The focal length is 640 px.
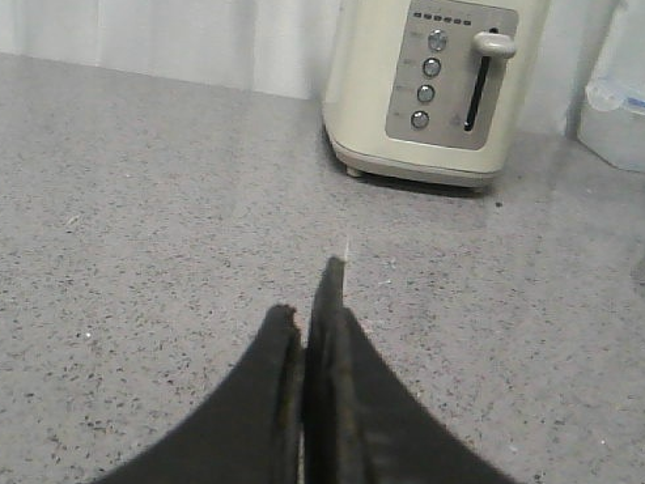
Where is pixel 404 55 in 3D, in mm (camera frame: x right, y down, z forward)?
(62, -141, 479)

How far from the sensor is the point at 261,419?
80mm

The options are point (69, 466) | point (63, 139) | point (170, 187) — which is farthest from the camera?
point (63, 139)

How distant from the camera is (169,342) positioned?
30.2 centimetres

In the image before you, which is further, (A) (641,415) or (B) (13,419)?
(A) (641,415)

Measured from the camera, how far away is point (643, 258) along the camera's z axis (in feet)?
1.58

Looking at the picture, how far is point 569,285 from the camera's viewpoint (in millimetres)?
420

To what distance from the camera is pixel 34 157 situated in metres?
0.47

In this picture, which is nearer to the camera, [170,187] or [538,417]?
[538,417]

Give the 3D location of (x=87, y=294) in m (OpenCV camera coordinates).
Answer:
(-0.119, 0.027, 0.326)

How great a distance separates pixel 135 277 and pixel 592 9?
24.61 inches

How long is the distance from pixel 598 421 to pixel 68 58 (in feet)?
2.17

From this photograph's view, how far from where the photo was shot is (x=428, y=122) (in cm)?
50.1

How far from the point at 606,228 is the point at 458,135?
144 mm

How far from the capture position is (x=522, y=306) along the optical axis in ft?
1.26

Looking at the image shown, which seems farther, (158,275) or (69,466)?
(158,275)

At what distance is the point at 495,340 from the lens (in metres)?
0.35

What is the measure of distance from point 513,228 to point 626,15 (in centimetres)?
39.8

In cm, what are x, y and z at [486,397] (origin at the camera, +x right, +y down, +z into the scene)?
(7.6, 7.1, 30.3)

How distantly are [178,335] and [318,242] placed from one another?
13.7 centimetres

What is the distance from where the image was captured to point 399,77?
48.7 centimetres

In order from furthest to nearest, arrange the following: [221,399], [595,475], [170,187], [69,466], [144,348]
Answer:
[170,187], [144,348], [595,475], [69,466], [221,399]

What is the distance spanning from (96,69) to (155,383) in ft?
1.84
